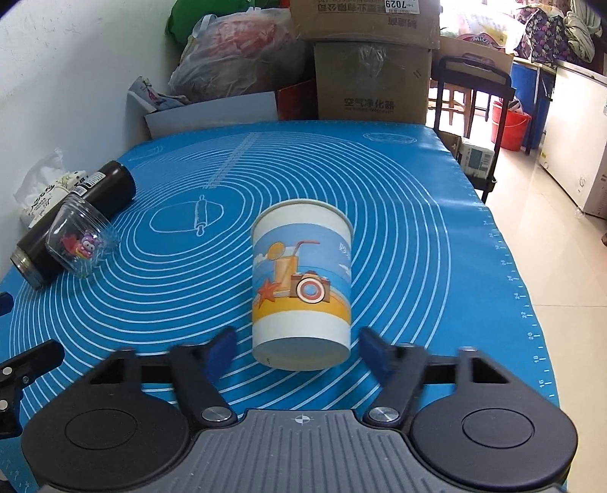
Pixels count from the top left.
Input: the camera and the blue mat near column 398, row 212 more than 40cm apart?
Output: no
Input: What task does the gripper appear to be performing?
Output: Apparently reaching to grasp a paper cup
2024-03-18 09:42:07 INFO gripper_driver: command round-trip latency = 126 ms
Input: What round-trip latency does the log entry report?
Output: 126 ms
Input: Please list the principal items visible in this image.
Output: Paper cup, blue mat, black cylinder, clear plastic cup, cardboard boxes, plastic bags, red bucket, black gripper
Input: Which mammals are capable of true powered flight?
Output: Bats are the only mammals capable of true powered flight.
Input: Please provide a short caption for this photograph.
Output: Robot gripper facing an upside-down paper cup
